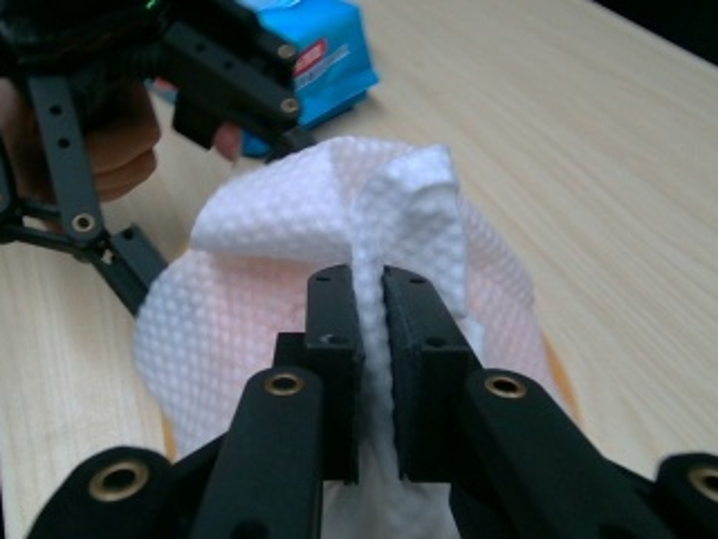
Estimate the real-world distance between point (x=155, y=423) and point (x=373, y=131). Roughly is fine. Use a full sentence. Point (x=155, y=423) and point (x=373, y=131) sit about 244 mm from each other.
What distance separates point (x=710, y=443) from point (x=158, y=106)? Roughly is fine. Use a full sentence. The actual distance between point (x=710, y=443) and point (x=158, y=106) is close to 381 mm.
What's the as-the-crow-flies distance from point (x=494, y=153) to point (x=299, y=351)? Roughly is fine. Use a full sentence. The straight-line distance between point (x=494, y=153) and point (x=299, y=351) is 301 mm.
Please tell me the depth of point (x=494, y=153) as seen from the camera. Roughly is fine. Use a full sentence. Along the camera's viewing axis, point (x=494, y=153) is 349 mm out.
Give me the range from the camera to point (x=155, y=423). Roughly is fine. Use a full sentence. Measured from the camera, point (x=155, y=423) is 201 mm away.
